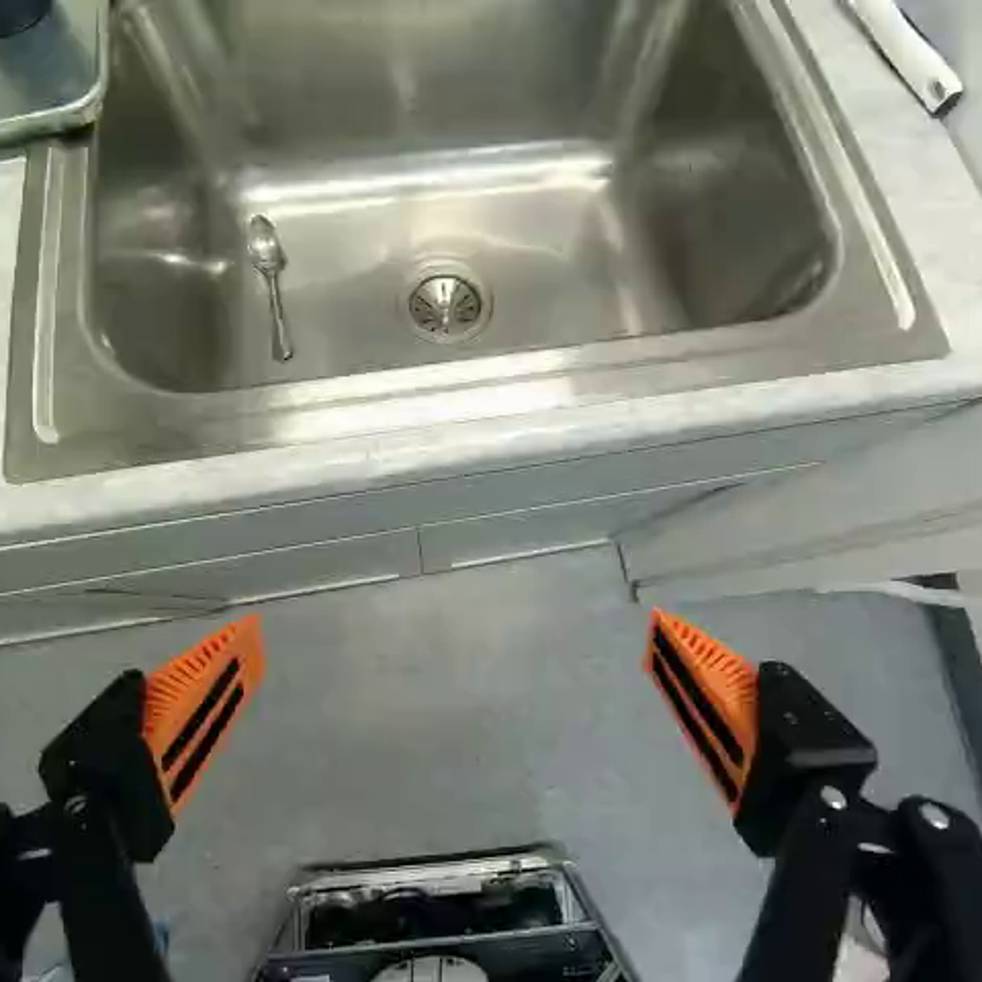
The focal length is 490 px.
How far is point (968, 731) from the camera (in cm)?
110.3
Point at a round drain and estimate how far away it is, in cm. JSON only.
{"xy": [447, 305], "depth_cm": 57.6}
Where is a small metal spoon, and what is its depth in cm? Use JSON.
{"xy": [264, 246], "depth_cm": 55.7}
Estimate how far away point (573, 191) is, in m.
0.604
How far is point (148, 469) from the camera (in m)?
0.301
